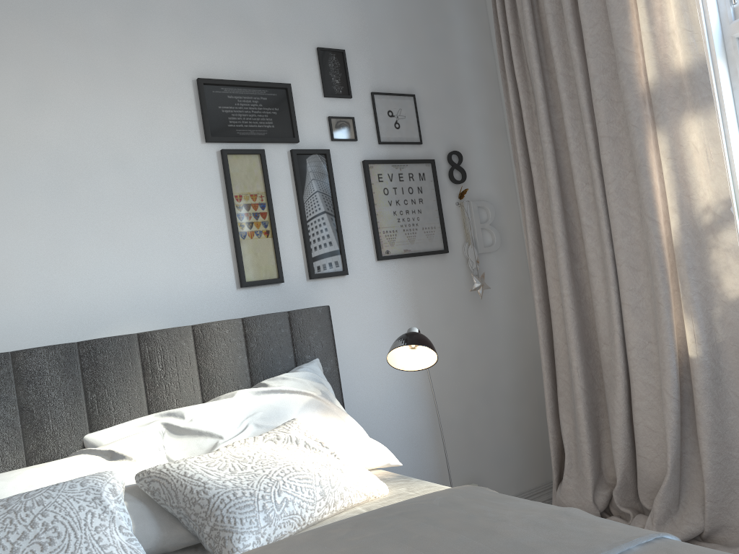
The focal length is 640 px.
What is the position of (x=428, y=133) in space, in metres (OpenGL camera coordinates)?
(0.26, 0.68, -2.82)

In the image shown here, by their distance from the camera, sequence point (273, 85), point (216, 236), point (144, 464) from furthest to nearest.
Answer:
point (273, 85), point (216, 236), point (144, 464)

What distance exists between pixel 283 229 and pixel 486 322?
1047 mm

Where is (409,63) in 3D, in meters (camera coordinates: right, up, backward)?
(0.18, 0.99, -2.81)

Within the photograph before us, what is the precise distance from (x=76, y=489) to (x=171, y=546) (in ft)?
0.81

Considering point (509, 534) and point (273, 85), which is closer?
point (509, 534)

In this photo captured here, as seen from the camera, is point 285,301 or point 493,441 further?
point 493,441

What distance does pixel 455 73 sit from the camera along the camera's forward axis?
2.94 metres

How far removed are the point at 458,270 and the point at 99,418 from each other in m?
1.59

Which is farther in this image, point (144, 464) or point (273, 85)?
point (273, 85)

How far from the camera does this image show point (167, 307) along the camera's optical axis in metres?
2.16

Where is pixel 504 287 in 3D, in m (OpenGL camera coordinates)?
(0.62, 0.01, -2.96)

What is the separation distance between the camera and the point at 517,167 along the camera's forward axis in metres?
2.69

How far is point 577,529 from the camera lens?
116cm

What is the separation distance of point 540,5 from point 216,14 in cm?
128

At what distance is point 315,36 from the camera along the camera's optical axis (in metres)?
2.57

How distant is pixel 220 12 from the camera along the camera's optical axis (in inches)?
93.2

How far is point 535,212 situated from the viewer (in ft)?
8.73

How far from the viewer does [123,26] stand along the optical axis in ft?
7.14

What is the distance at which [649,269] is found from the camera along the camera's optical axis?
225 cm

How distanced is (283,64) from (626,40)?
125 cm

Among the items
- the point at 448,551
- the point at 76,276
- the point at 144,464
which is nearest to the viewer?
the point at 448,551

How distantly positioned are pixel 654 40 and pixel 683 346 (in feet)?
3.40
